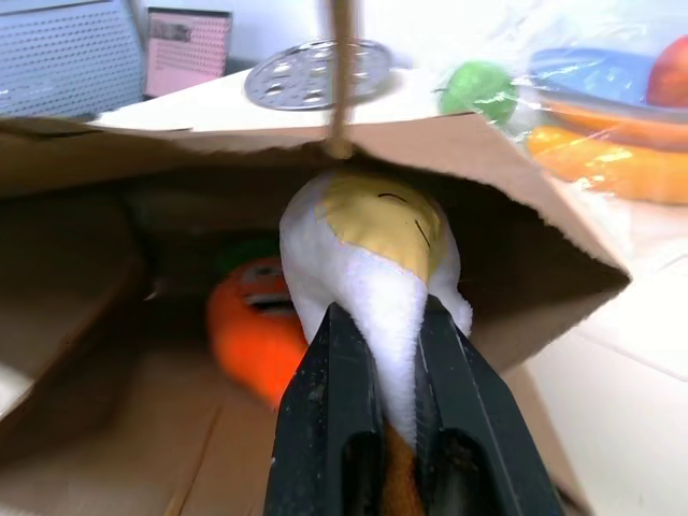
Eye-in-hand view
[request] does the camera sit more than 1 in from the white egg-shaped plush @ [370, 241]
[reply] Yep.
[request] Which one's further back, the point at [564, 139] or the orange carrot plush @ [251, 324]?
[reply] The point at [564, 139].
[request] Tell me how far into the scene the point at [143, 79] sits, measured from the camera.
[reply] 101.4 cm.
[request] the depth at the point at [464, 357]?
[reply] 6.6 cm.
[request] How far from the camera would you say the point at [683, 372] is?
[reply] 20.7 cm.
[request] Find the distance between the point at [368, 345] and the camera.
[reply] 7.0 cm.
